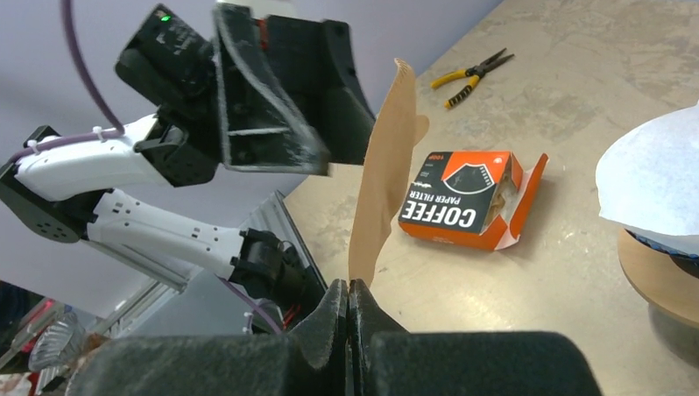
Depth-wise, of point (466,292) and point (440,42), the nearer is point (466,292).
The vector from point (624,180) to point (108,28) has a length of 722 millimeters.
In the depth comparison of point (291,196) and point (562,192), the closer one is point (562,192).
From the lens, point (624,180) is about 218 millimeters away.
The vector from point (562,192) to point (466,292) has a length of 168 millimeters.
The distance from the camera to point (324,137) is 252 millimeters.
In the real scene, point (440,42) and point (324,137) are separated by 623 millimeters, point to point.
